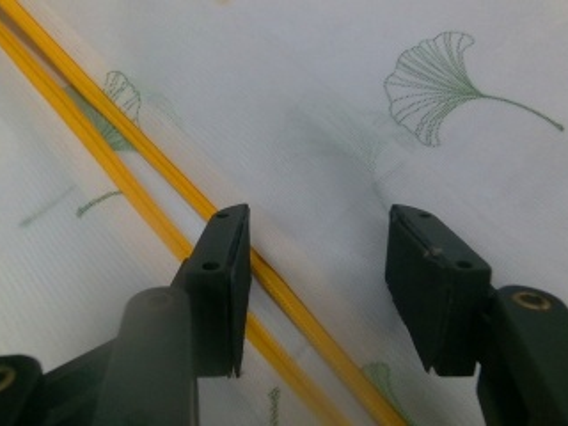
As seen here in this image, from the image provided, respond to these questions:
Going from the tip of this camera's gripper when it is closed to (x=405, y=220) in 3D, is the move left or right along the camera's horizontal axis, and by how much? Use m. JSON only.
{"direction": "right", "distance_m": 0.018}

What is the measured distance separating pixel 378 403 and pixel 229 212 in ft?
0.203

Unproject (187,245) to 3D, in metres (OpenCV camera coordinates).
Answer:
(-0.028, 0.010, 0.114)

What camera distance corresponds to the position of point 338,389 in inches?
3.90

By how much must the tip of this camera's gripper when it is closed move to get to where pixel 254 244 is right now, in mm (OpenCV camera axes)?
(-18, 3, 2)

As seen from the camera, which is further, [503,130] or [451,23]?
[451,23]

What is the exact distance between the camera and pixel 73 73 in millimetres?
139

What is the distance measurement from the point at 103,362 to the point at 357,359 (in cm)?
6.5

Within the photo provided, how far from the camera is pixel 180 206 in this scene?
11.9 cm

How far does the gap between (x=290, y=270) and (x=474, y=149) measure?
7.5cm

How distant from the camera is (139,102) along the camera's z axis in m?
0.135

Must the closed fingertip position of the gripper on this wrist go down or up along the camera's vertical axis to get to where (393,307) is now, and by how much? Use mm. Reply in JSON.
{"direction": "down", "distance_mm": 20}

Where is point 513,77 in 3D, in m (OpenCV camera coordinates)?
(0.086, -0.051, 0.143)

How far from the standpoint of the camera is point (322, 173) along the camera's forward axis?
125 mm

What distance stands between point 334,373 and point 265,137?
0.249 ft

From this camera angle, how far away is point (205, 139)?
5.09 inches

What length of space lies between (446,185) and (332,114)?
45 millimetres

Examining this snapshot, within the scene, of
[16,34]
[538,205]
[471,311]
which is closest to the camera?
[471,311]

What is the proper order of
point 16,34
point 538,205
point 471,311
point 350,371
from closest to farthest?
point 471,311, point 350,371, point 538,205, point 16,34

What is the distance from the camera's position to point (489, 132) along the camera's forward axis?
132mm

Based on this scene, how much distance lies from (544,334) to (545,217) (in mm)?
77

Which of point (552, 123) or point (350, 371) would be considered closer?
point (350, 371)

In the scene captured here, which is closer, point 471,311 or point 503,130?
point 471,311

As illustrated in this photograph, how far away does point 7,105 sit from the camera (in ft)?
0.439

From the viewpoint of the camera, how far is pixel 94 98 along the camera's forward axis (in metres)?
0.135

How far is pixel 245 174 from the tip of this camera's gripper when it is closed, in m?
0.031

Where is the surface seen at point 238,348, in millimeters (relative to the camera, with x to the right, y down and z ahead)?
(-9, 28, 80)
